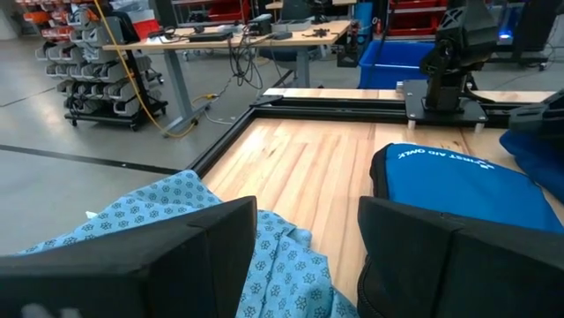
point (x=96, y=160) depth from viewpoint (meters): 2.31
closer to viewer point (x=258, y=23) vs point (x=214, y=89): point (x=258, y=23)
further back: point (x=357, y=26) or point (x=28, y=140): point (x=28, y=140)
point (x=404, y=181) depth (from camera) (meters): 0.29
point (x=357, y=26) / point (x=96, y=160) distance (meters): 2.30
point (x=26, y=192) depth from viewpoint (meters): 2.02
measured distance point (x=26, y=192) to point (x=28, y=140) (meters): 1.09
